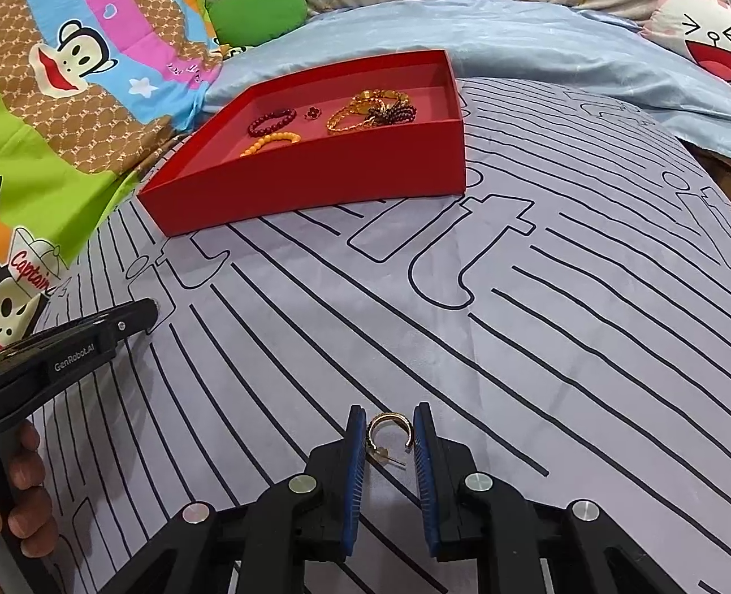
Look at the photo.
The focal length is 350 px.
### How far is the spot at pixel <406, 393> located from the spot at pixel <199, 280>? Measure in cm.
Around 15.7 cm

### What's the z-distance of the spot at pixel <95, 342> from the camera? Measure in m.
Around 0.124 m

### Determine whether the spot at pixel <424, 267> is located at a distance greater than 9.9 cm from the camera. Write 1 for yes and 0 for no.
1

